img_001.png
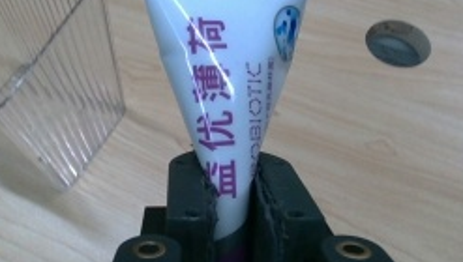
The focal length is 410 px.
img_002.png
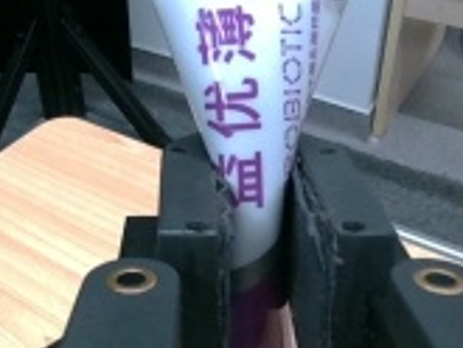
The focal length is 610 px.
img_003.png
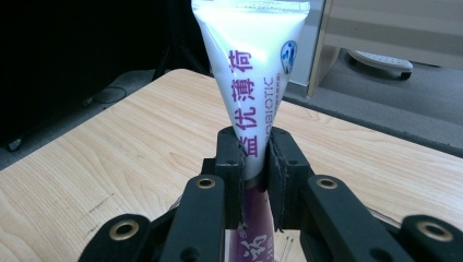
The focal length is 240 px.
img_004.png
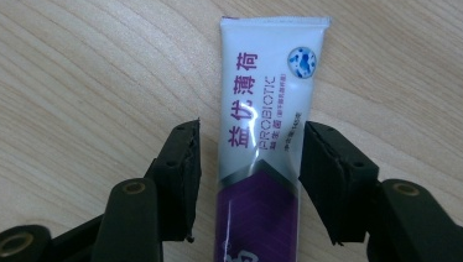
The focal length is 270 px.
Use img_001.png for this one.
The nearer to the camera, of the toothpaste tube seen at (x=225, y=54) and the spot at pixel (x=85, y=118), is the toothpaste tube seen at (x=225, y=54).
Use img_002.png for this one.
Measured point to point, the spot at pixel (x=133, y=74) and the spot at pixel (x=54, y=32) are 39.2 cm apart.
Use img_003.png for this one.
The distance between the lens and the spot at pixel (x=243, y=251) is 10.0 cm.
